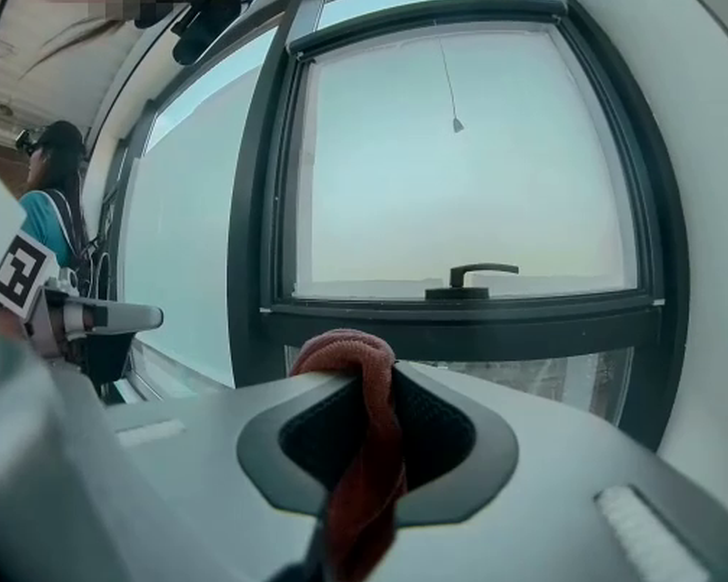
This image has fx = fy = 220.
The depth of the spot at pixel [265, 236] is 19 inches.
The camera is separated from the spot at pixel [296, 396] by 3 inches.
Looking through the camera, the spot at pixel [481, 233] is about 15 inches away.
